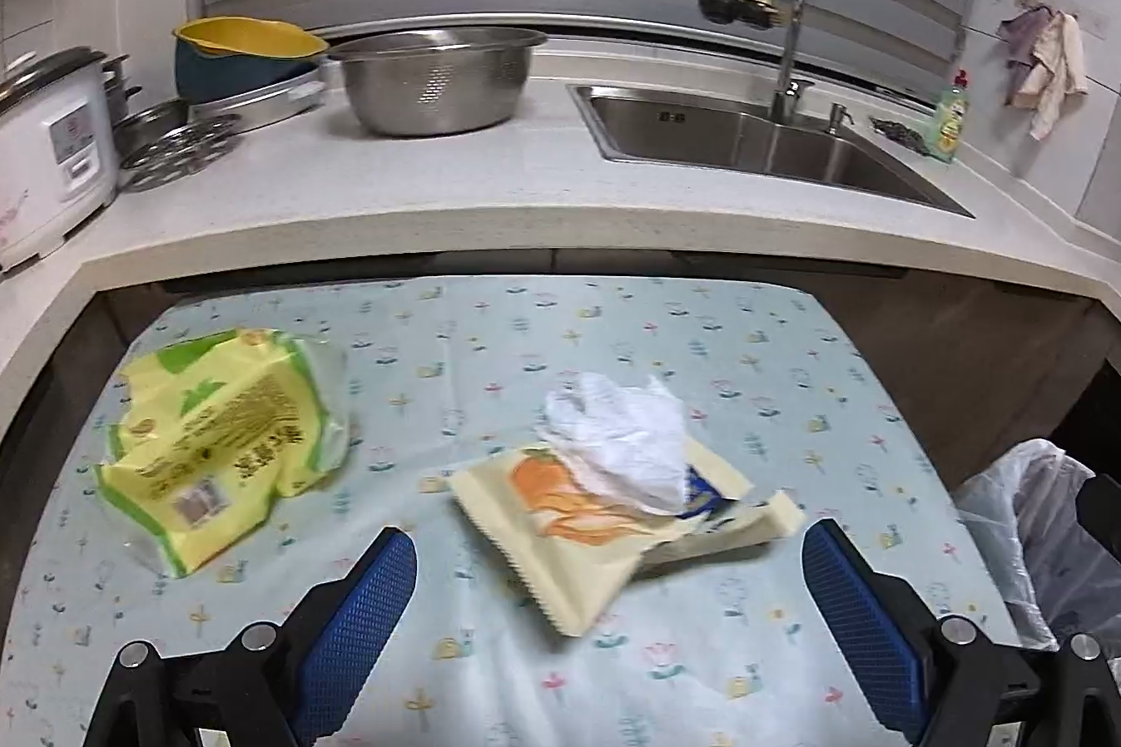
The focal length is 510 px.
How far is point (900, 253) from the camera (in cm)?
48.4
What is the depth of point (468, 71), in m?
0.470
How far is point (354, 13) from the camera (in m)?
0.669
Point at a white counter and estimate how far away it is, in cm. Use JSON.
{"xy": [479, 208], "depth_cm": 38.6}
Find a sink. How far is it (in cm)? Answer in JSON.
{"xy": [762, 133], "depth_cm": 83.5}
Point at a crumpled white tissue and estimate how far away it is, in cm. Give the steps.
Position in the image: (617, 445)
Endpoints: (542, 439), (687, 447)
Apparent span = √((687 − 542)² + (447 − 439)²) = 145 px
Actual span ≈ 7.6 cm
Distance = focal length × actual span ÷ apparent span = 510 × 7.6 ÷ 145 = 26.7 cm
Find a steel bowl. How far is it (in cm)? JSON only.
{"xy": [438, 79], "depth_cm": 46.1}
